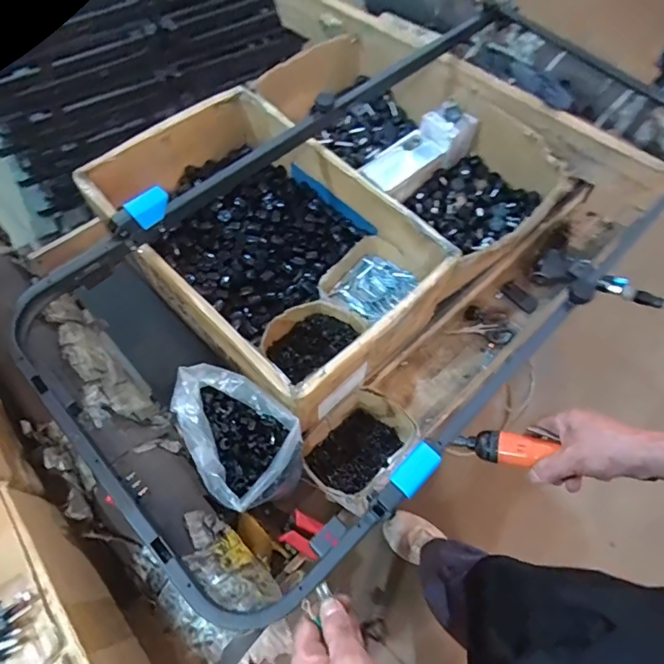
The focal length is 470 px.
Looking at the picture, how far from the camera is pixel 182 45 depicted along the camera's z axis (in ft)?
4.647

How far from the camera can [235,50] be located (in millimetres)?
2011

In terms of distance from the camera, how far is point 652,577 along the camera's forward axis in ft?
4.157

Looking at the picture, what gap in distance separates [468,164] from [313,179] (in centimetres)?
36.8

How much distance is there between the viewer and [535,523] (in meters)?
1.341

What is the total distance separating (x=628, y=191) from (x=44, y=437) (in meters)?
1.069

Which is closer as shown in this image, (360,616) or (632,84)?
(632,84)

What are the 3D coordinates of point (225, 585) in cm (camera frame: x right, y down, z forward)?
(-10.9, 25.9, 48.3)

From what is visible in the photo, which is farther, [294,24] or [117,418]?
[294,24]

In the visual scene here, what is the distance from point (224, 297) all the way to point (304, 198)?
245mm

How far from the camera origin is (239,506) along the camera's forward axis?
0.555 m

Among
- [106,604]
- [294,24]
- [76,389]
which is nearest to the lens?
[106,604]

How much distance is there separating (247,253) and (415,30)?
0.696m

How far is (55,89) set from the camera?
4.512 ft

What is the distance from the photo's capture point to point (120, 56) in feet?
4.554

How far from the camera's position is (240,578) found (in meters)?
0.496

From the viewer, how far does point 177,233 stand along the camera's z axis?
831mm

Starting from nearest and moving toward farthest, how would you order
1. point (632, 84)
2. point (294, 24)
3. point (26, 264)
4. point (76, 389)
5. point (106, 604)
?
point (106, 604), point (76, 389), point (26, 264), point (632, 84), point (294, 24)

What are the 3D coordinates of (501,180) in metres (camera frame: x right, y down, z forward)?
(0.352, -0.315, 0.984)

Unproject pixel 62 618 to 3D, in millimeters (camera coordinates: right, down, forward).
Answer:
(-239, 255, 420)

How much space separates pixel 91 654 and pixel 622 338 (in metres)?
1.493

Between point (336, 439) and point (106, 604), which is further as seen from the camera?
point (336, 439)

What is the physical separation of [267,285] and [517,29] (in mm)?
751
